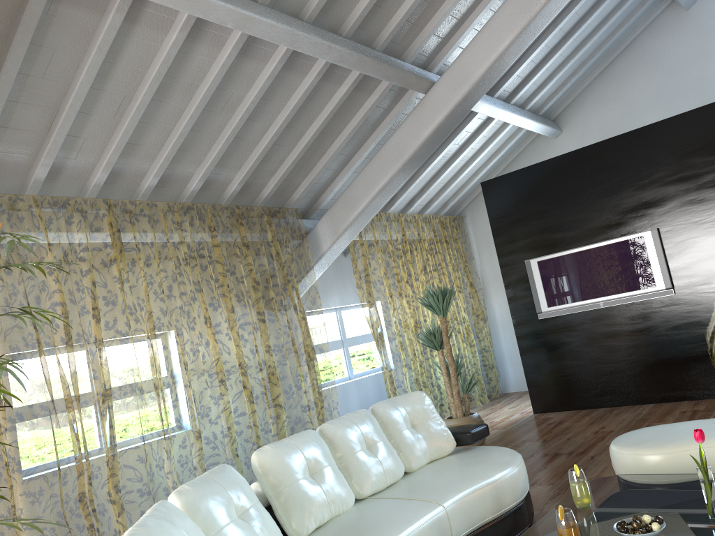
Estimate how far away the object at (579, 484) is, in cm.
264.6
